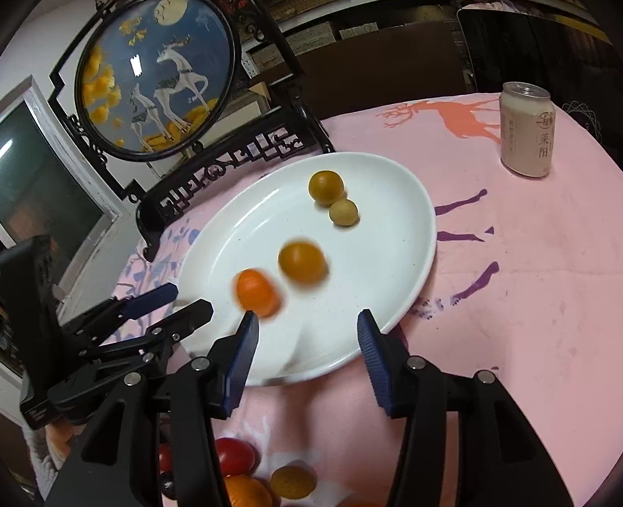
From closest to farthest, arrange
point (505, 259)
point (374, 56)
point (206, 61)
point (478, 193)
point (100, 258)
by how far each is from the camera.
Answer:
point (505, 259)
point (478, 193)
point (206, 61)
point (374, 56)
point (100, 258)

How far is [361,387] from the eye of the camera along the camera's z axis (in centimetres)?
13.8

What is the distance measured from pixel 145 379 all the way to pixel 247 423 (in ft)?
0.386

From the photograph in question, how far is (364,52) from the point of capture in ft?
2.247

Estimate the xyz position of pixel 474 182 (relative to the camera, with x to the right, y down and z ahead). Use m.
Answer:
(0.160, -0.069, 0.197)

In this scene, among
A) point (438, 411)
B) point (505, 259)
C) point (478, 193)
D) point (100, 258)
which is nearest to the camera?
point (438, 411)

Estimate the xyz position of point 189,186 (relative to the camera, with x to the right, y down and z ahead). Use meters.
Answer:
(-0.219, -0.121, 0.392)

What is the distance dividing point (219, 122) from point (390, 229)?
1213 millimetres

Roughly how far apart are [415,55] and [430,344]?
96.3 centimetres

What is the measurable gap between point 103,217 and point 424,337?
1.482m

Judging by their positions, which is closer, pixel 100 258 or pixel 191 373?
pixel 191 373

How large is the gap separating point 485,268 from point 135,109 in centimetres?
48.8

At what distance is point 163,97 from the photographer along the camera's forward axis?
0.271m

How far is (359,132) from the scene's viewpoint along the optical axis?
35.3 centimetres

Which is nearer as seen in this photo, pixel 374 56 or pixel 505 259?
pixel 505 259

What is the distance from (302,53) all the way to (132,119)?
0.804 meters

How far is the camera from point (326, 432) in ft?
0.413

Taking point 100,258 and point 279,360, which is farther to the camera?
point 100,258

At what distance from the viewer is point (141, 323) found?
0.283 meters

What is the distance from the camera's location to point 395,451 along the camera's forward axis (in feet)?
0.336

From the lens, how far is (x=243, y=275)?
18.2cm

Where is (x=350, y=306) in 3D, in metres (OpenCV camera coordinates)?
(0.028, 0.038, 0.172)

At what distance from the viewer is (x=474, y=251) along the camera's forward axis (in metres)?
0.157
